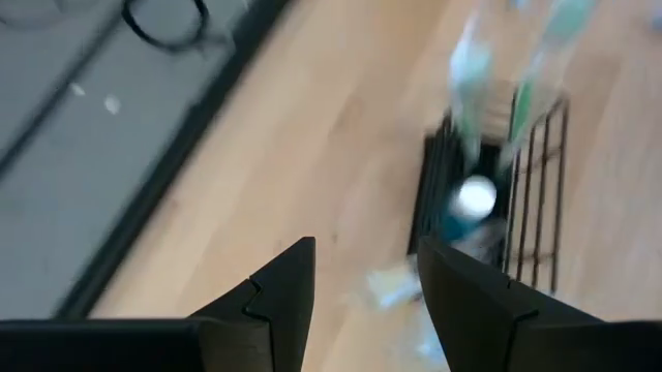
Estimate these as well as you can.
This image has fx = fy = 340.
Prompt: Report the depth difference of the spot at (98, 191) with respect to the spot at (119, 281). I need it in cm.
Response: ~87.8 centimeters.

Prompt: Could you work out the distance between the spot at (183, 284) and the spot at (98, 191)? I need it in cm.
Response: ~113.0 centimeters.

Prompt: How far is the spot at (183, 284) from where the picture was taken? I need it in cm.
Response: ~30.7 centimeters.

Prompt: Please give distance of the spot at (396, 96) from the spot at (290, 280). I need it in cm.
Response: ~30.3 centimeters.

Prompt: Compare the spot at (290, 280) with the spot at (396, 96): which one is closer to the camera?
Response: The spot at (290, 280).

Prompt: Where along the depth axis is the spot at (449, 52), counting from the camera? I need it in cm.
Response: ~35.4 centimeters.

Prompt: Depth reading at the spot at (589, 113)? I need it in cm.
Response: ~33.1 centimeters.

